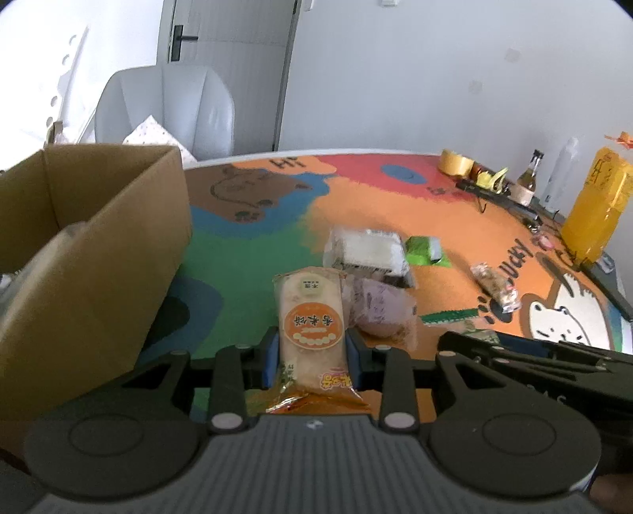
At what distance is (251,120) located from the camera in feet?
6.025

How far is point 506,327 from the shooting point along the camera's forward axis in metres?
0.239

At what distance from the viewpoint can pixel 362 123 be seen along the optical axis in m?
1.338

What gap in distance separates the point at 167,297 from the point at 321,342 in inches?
5.27

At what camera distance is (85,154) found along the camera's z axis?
17.3 cm

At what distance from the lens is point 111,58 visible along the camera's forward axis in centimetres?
103.3

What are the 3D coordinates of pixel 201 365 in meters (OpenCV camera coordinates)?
(-0.039, 0.035, 0.092)

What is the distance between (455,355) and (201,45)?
6.394 ft

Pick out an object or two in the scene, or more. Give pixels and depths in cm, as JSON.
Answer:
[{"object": "orange-labelled rice cracker pack", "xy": [311, 324], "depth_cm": 14.9}, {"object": "brown cardboard box", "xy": [99, 253], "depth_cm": 10.3}]

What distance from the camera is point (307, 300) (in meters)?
0.159

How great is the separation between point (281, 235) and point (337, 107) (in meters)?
1.424

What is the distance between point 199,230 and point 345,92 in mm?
1416

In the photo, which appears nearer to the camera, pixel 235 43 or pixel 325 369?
pixel 325 369

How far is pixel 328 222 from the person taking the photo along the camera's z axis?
1.086ft

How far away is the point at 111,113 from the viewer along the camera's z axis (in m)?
0.656

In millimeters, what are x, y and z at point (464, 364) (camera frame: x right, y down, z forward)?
(50, 33, 85)

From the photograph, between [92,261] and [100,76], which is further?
[100,76]

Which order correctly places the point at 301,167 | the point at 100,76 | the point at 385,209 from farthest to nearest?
1. the point at 100,76
2. the point at 301,167
3. the point at 385,209
